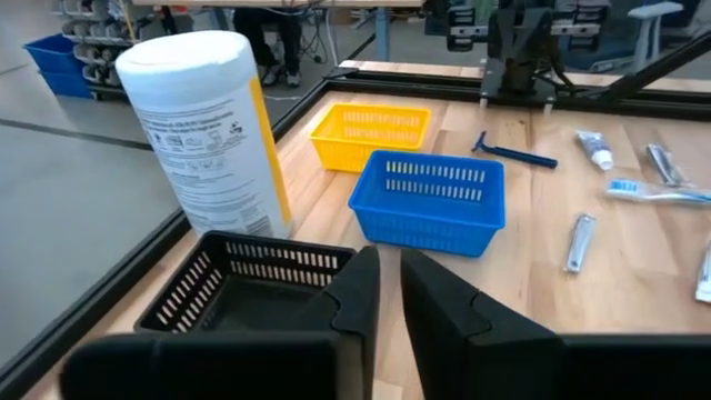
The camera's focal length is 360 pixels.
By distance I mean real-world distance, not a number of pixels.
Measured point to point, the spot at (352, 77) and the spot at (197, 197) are 0.529 meters apart.
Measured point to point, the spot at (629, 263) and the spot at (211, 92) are 0.418 meters apart.
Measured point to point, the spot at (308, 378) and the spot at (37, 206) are 2.618 meters apart.
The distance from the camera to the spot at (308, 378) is 0.036 meters.
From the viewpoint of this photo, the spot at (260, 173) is 0.342 meters away.
